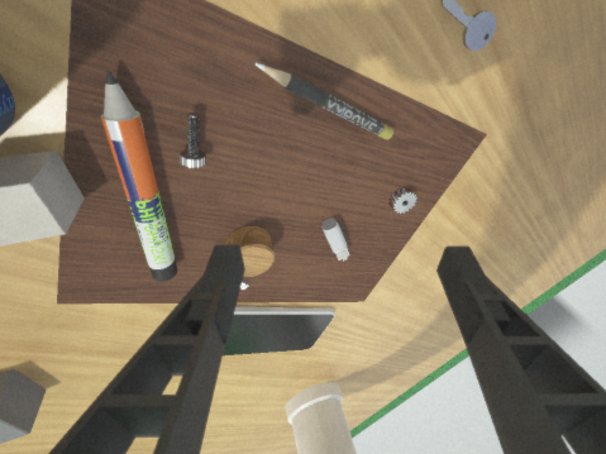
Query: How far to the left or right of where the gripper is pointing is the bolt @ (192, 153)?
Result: The off-center distance of the bolt @ (192, 153) from the gripper centerline is 8.3 centimetres left.
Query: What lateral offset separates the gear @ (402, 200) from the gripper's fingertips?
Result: The lateral offset of the gear @ (402, 200) from the gripper fingertips is 6.3 centimetres right.
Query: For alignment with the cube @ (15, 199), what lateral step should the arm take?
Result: The side-to-side move that centers the gripper on the cube @ (15, 199) is 14.7 centimetres left.
